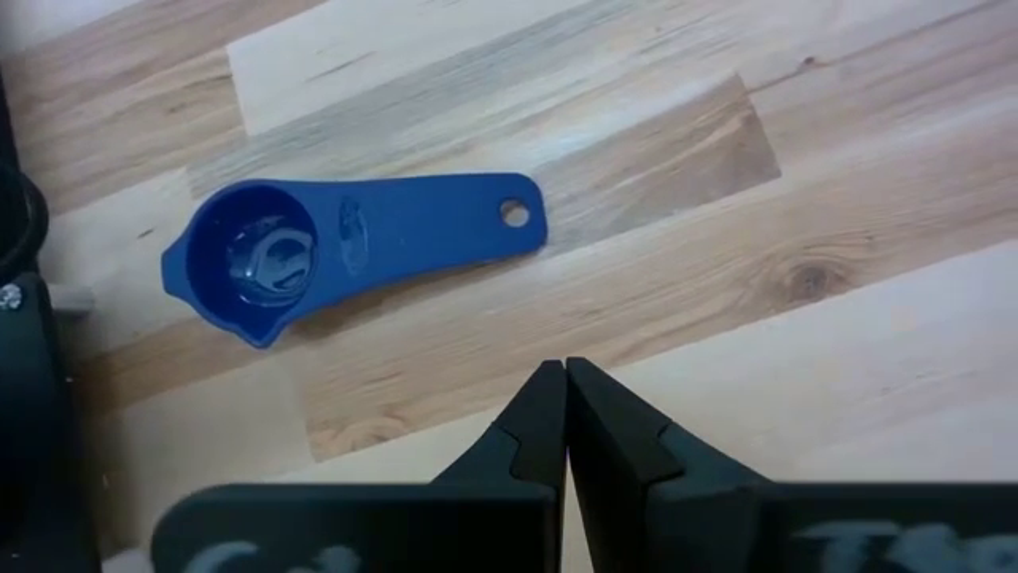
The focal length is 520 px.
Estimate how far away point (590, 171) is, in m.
0.187
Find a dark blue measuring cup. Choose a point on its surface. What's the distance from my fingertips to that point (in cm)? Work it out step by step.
Where the fingertips would meet: pixel (561, 382), depth ≈ 11.0 cm
Dark blue measuring cup: pixel (288, 245), depth ≈ 19.1 cm
Ahead = object depth − fingertip depth = 19.1 − 11.0 = 8.1 cm
Right of the fingertips ≈ -9.4 cm
Down from the fingertips ≈ -3.6 cm
Distance = √(ahead² + right² + down²) = √(8.1² + (-9.4)² + (-3.6)²) = 12.9 cm
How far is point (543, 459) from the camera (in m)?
0.064
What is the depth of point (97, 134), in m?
0.220
